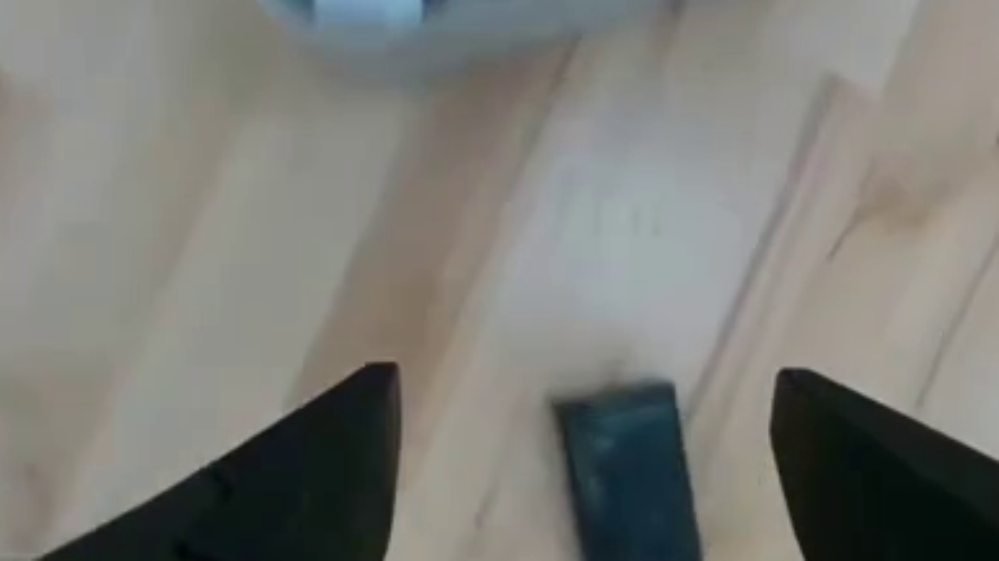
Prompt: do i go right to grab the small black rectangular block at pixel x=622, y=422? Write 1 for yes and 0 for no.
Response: 1

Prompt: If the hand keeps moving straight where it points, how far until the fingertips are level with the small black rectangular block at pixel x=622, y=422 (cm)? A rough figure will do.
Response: 11

